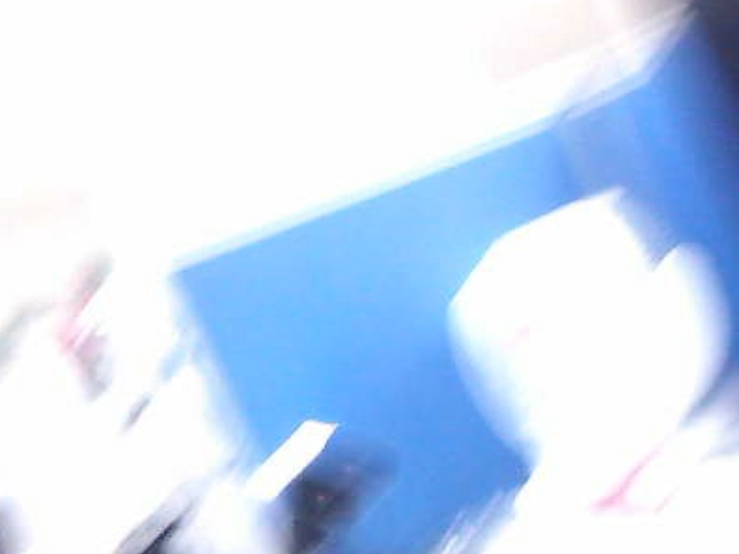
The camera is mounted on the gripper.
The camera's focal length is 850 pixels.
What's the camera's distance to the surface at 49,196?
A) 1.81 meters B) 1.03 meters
A) 1.81 meters

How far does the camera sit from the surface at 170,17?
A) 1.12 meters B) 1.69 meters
B) 1.69 meters

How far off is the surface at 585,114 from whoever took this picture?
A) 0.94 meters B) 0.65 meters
A) 0.94 meters

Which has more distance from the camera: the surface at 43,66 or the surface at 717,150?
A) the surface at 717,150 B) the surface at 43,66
B) the surface at 43,66

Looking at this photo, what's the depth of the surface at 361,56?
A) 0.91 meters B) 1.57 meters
B) 1.57 meters

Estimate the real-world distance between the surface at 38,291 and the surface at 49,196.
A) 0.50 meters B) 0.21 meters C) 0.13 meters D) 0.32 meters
B) 0.21 meters

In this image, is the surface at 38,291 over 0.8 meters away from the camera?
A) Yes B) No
A) Yes

